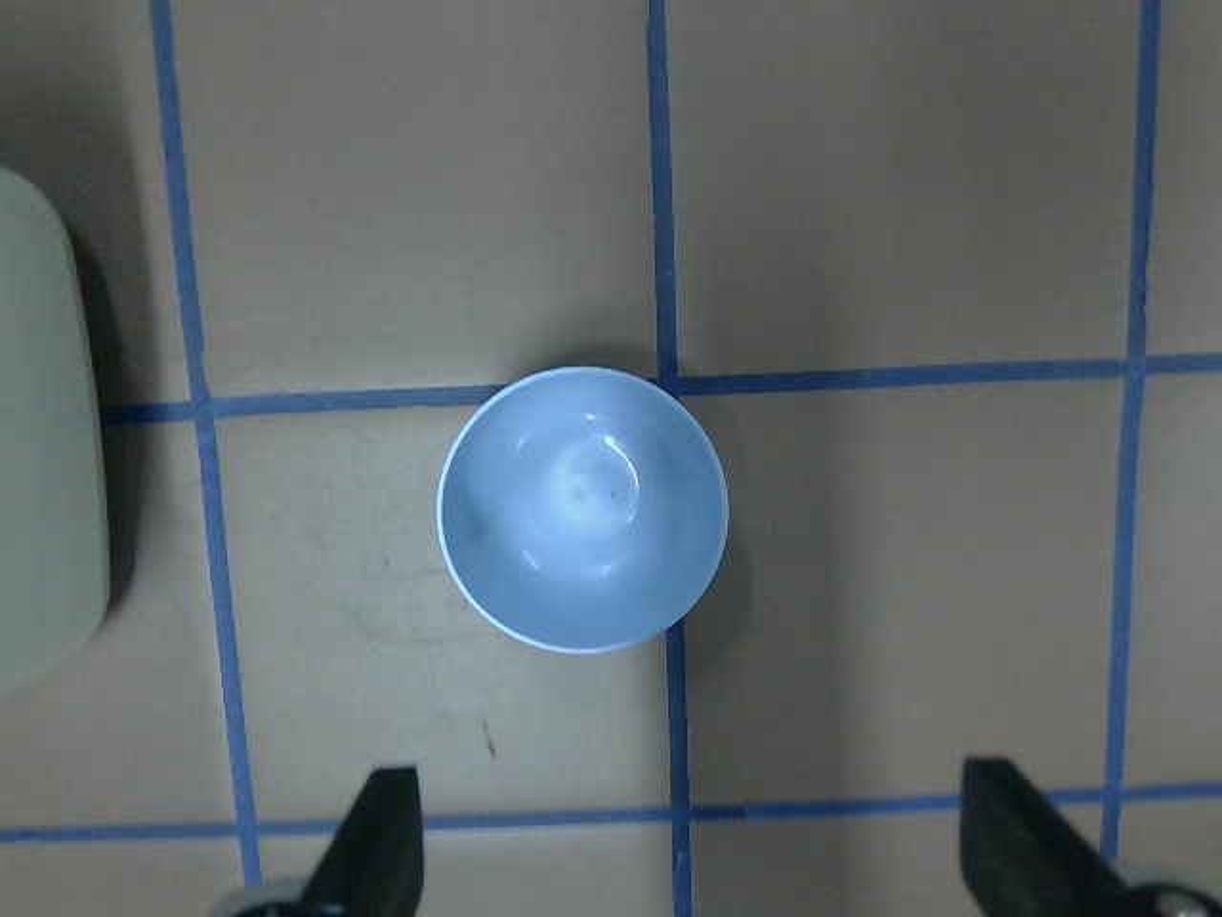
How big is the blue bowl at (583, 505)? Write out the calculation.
Physical span ≈ 13.8 cm
Edges: (438, 510), (728, 510)
Apparent span = 728 - 438 = 290 px
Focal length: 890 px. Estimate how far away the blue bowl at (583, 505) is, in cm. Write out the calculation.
Depth = focal length · physical span / apparent span = 890 · 13.8 / 290 = 42.4 cm
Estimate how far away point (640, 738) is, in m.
0.489
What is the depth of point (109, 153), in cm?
44.0
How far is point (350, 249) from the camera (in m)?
0.448
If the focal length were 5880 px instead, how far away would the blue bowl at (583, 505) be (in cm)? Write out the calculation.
Depth = focal length · physical span / apparent span = 5880 · 13.8 / 290 = 279.8 cm
